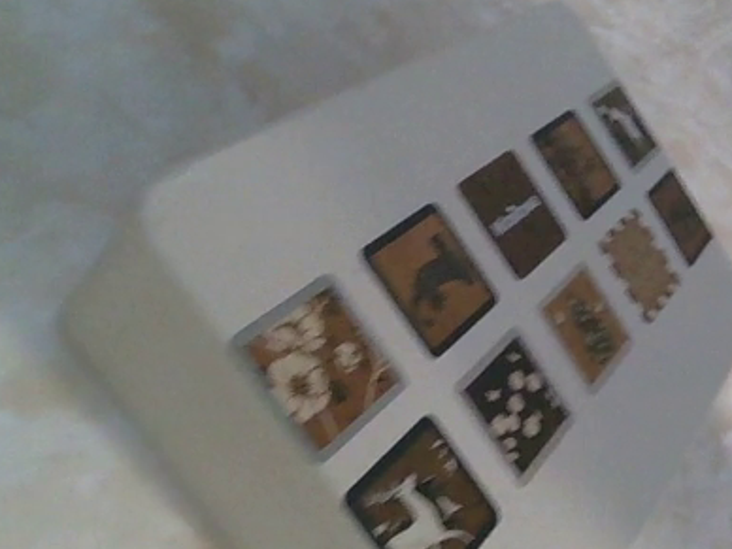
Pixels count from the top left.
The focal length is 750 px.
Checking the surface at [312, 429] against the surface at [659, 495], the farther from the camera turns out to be the surface at [659, 495].
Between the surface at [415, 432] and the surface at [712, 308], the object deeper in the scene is the surface at [712, 308].
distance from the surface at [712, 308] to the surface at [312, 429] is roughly 212 mm
